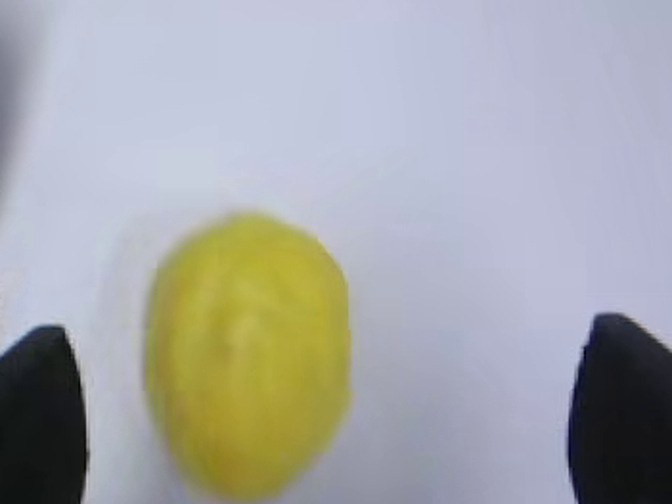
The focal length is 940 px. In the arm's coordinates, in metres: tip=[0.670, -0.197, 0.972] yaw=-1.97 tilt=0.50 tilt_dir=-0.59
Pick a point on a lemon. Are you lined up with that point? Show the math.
Lemon: pixel (247, 349)
Going straight down, the gripper lands at: (277, 331)
Error right in the picture ≈ -0.008 m
Error up in the picture ≈ -0.004 m
Picture right, in the arm's axes = (cos(yaw), sin(yaw)) = (cos(-1.97), sin(-1.97)) = (-0.389, -0.921)
Picture up, in the arm's axes = (-sin(yaw), cos(yaw)) = (0.921, -0.389)
Move = error right · picture right + error up · picture up = -0.008 · (-0.389, -0.921) + (-0.004) · (0.921, -0.389) = (-0.001, 0.009) m
New position = tip + move = (0.670, -0.197) + (-0.001, 0.009) = (0.669, -0.188) m
Length of the move = √((-0.001)² + 0.009²) = 0.009 m
Lined up (within 0.02 m)? 0.009 < 0.02, so yes
